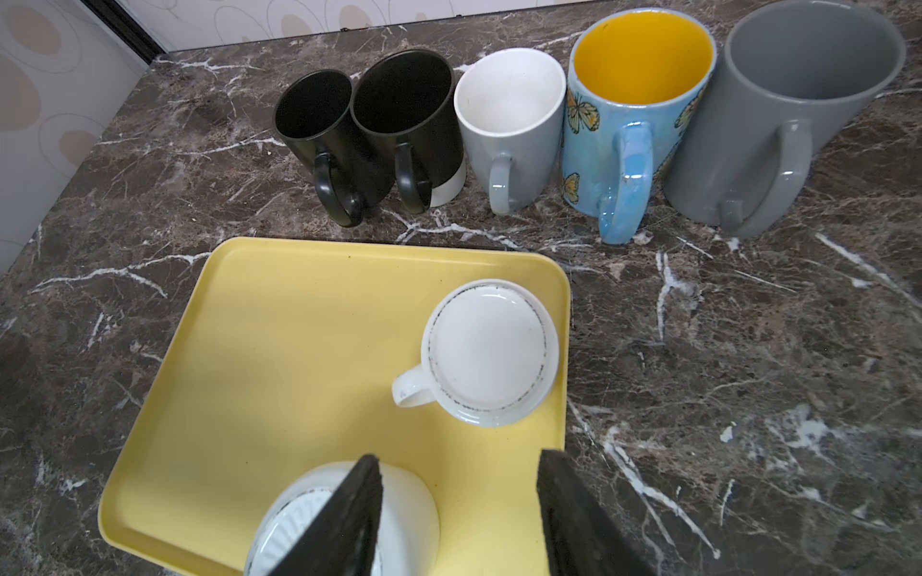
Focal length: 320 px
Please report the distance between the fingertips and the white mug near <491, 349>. Around 3.7 inches
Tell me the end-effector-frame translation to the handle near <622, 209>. Right by 4.1 inches, up by 1.4 inches, forward by 5.5 inches
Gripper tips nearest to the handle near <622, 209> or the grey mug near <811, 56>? The handle
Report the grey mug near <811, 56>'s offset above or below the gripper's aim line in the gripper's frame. Up by 4.6 inches
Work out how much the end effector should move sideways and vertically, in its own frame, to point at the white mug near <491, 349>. Right by 0.8 inches, down by 1.1 inches
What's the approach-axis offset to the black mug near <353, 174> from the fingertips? Around 10.2 inches
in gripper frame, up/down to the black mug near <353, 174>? Up by 1.4 inches
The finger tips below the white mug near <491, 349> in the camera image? Yes
